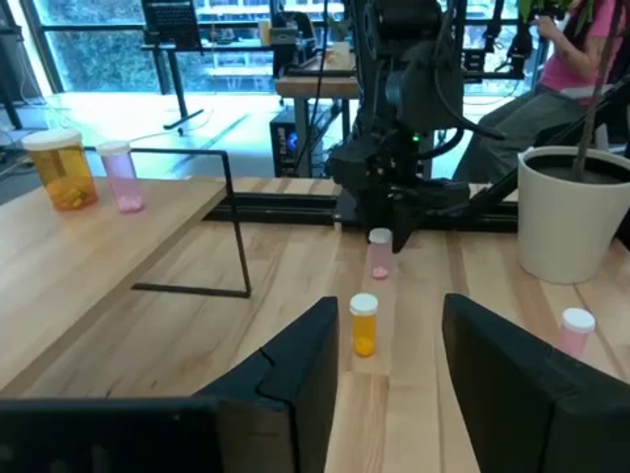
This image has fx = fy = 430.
Compare the depth of the small upright pink bottle located at (381, 252) and the point at (29, 109). Which is farther?
=> The point at (29, 109).
Compare the depth of the point at (125, 49) and the point at (484, 331). Which is farther?
=> The point at (125, 49).
Compare the depth of the point at (269, 241) and the point at (126, 201). Which is farther?
=> The point at (269, 241).
Compare the depth of the point at (166, 25) and the point at (574, 322). Which is farther?
=> The point at (166, 25).
Roughly how far is the point at (484, 331) from the point at (125, 49) in the actual scene? I need it in centimetres.
=> 497.2 centimeters.
Find the real distance, not the image one, between the small upright pink bottle located at (381, 252) and the point at (269, 241). I need it in centimetres.
=> 19.0 centimeters.
Give me the direct distance from the point at (166, 25) to the point at (29, 109). I need it in centimetres.
=> 163.4 centimeters.
need distance the point at (574, 322) to the point at (126, 201)
I need it in centimetres.
=> 41.4 centimeters.
